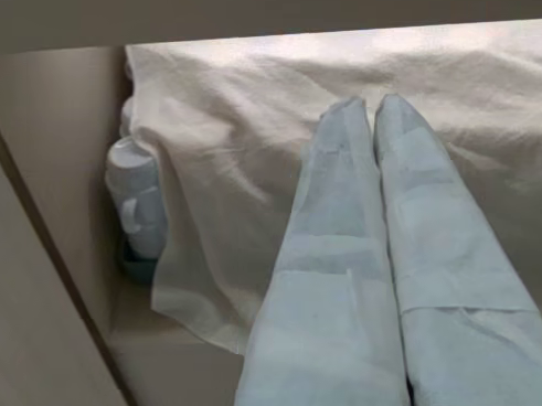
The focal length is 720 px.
> Estimate how far the spot at 215,75 lies from the spot at 437,72 in the physical scene.
0.237 m or so.
> which of the spot at 352,23 and the spot at 437,72 does the camera see from farther away
That would be the spot at 437,72.
> Say the depth of the spot at 130,210.
Maybe 0.752 m.
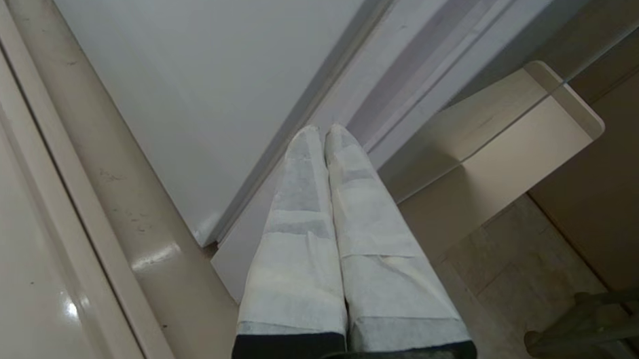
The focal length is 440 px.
> Estimate how far the spot at 631,134 lies from the spot at 207,24 in the physical scene.
2.173 m or so.
> which of the spot at 618,262 and the spot at 207,24 does the camera see from farther away
That would be the spot at 618,262.
> Say the depth of the spot at 461,78.
Maybe 0.155 m.
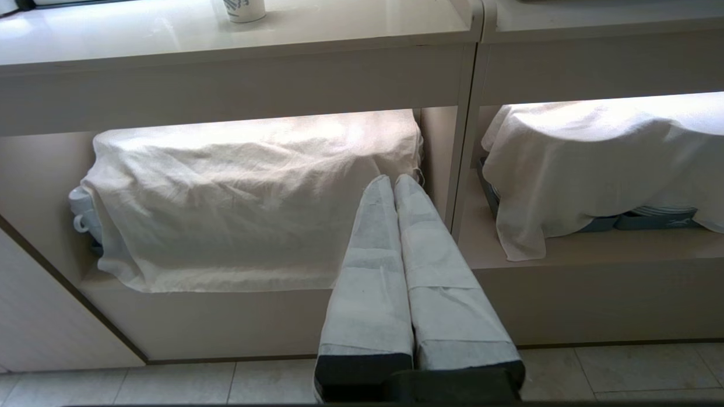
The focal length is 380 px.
> Estimate how far the spot at 666,319 lies from the spot at 260,350 in the physical scene.
1.079 m or so.
> which of the spot at 587,268 and the spot at 263,357 does the camera see from farther away
That would be the spot at 263,357.
> Say the depth of the spot at 640,344.
Maybe 1.056 m.
